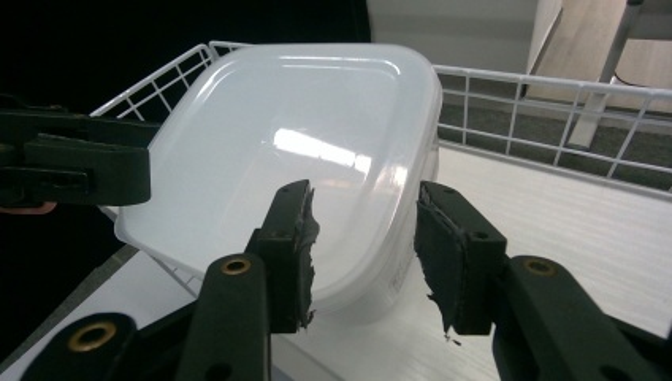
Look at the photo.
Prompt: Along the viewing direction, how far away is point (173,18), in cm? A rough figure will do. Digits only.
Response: 96

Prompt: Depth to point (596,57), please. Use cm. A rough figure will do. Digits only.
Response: 166

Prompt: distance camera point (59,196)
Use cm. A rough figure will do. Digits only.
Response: 13

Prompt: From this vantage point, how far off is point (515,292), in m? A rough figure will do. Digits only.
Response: 0.07

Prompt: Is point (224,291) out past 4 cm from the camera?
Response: Yes

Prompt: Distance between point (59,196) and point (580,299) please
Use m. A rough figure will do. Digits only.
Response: 0.16

